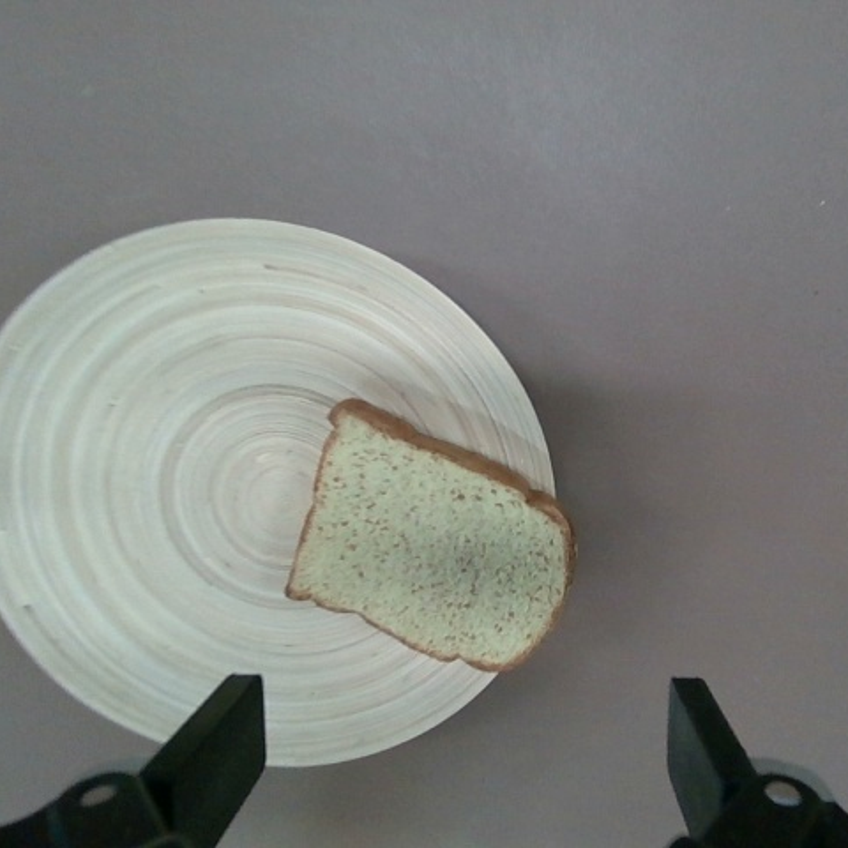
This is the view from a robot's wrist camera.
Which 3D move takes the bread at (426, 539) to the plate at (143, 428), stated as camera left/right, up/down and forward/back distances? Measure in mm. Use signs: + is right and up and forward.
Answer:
-151, 57, 11
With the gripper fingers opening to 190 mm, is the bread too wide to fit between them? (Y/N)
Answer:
N
